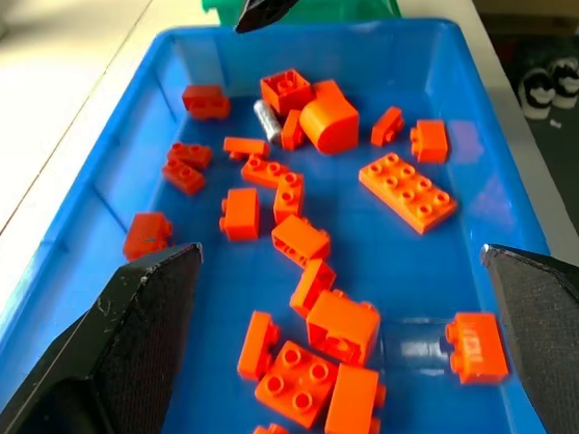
which one is more distant the point at (131, 275) or the point at (78, 146)
Reply in plain English. The point at (78, 146) is further away.
which one is more distant the point at (210, 240) or the point at (357, 8)
Reply in plain English. The point at (357, 8) is further away.
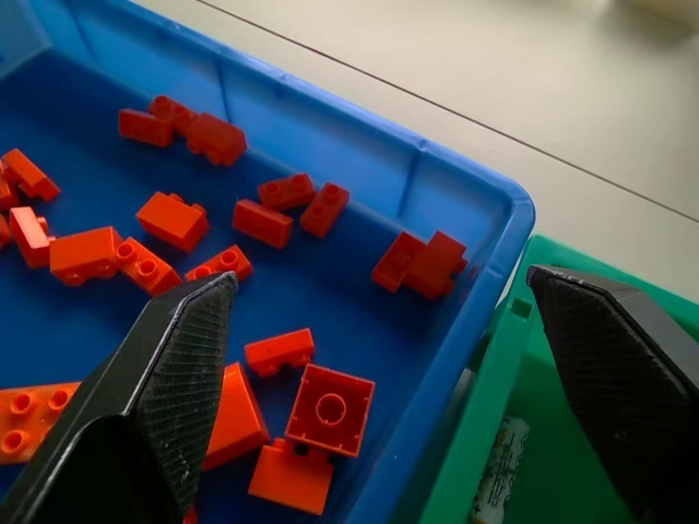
which one is more distant the point at (644, 378) or the point at (307, 137)
Reply in plain English. The point at (307, 137) is further away.
which one is more distant the point at (379, 358) or the point at (73, 164)
Reply in plain English. The point at (73, 164) is further away.
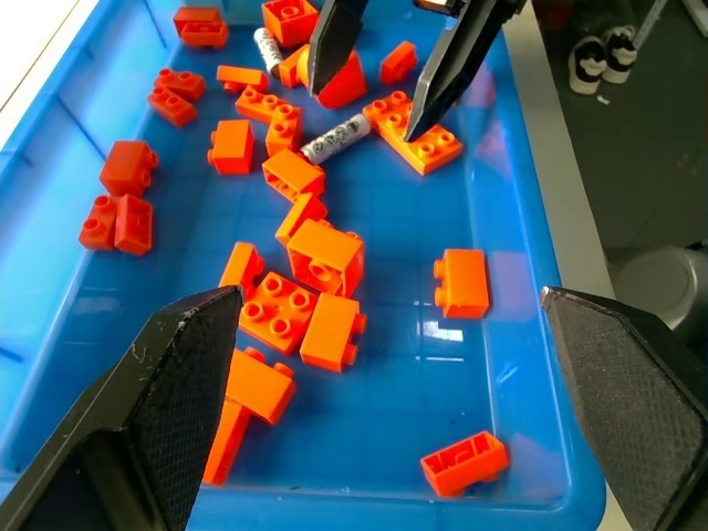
which one is more distant the point at (229, 416) or the point at (352, 123)
Reply in plain English. The point at (352, 123) is further away.
which one is more distant the point at (96, 101) or the point at (342, 482)
Reply in plain English. The point at (96, 101) is further away.
